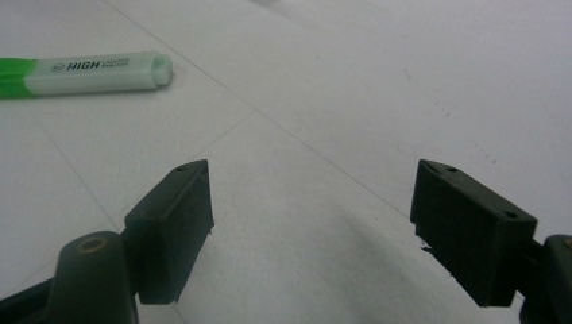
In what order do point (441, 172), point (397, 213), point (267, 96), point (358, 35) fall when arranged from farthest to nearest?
point (358, 35) → point (267, 96) → point (397, 213) → point (441, 172)

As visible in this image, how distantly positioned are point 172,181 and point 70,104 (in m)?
0.14

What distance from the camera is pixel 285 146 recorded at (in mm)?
156

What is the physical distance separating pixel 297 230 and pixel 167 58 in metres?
0.13

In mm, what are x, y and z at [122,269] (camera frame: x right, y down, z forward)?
(-31, 20, 55)

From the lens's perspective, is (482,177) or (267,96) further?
(267,96)

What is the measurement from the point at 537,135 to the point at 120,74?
0.24 metres

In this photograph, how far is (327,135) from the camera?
0.16m

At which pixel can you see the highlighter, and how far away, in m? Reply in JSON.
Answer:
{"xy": [84, 72], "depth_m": 0.172}

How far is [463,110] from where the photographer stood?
170 mm

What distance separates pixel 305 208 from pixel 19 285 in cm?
12.2

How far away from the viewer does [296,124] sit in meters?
0.16

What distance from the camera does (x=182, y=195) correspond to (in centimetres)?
7.6

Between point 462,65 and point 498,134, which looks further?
point 462,65

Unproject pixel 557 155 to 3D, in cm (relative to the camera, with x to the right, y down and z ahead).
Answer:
(14.1, -0.3, 15.1)

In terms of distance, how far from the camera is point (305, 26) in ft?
0.72

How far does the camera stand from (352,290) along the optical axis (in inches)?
4.56

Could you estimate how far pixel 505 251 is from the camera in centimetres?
6.5
